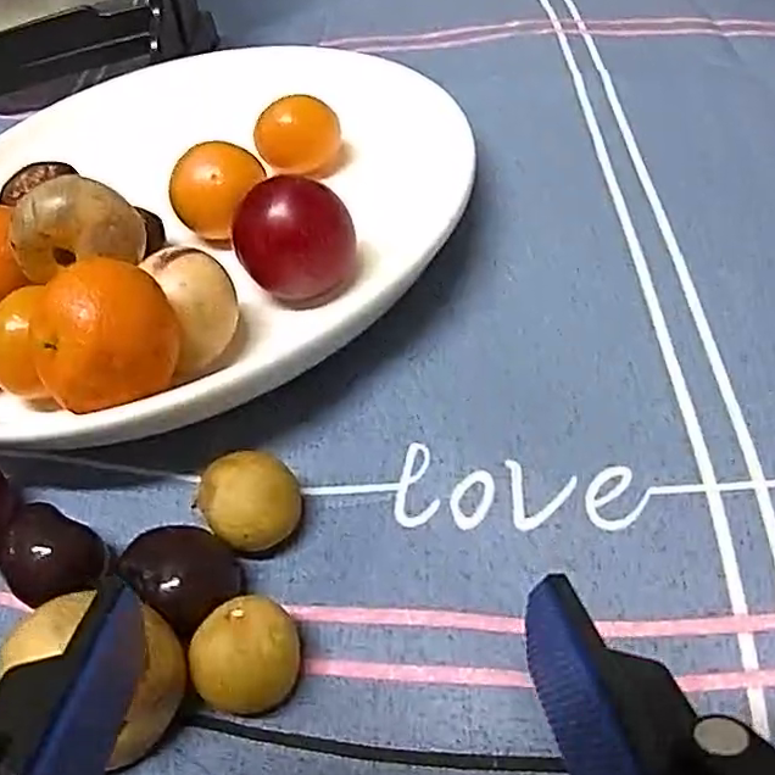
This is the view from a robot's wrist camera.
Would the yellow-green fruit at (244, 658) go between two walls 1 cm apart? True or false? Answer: false
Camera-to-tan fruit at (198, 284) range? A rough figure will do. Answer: approximately 22 cm
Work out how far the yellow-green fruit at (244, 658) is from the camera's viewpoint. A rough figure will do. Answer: approximately 15 cm
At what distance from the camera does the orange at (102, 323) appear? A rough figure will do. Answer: approximately 19 cm
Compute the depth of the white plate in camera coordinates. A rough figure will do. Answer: approximately 28 cm
